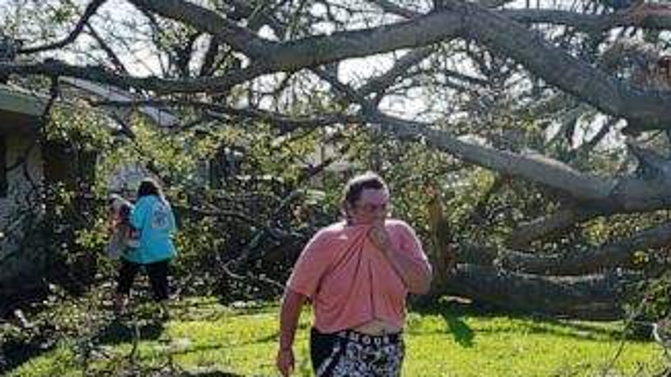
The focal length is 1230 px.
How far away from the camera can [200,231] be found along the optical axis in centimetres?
1486

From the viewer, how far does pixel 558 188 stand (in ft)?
32.1

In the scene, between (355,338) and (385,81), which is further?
(385,81)

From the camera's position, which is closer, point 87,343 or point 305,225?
point 87,343

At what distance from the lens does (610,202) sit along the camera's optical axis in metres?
9.41

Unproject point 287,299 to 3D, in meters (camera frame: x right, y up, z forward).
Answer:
(-0.21, -0.49, 5.38)

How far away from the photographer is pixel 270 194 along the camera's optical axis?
1536 cm

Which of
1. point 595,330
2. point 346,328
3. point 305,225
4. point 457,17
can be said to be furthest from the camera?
point 305,225

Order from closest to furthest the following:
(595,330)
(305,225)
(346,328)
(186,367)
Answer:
(346,328) < (186,367) < (595,330) < (305,225)

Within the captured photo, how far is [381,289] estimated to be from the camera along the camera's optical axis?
516cm

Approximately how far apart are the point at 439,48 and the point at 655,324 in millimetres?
6693

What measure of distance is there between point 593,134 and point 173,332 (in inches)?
254

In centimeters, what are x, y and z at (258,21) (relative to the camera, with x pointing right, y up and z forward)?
(-66, 143, 1069)

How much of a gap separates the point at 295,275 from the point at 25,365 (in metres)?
5.85

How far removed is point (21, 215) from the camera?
16.7 m

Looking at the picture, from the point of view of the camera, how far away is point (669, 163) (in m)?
9.32

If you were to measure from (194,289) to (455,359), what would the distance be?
585 cm

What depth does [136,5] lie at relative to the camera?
8.06 meters

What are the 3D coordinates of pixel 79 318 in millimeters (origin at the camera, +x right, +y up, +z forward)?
(-2359, -1194, 11330)

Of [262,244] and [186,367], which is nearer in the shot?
[186,367]

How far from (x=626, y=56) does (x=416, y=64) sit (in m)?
2.70

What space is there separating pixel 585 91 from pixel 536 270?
17.3 ft

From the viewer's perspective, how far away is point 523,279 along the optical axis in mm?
12186
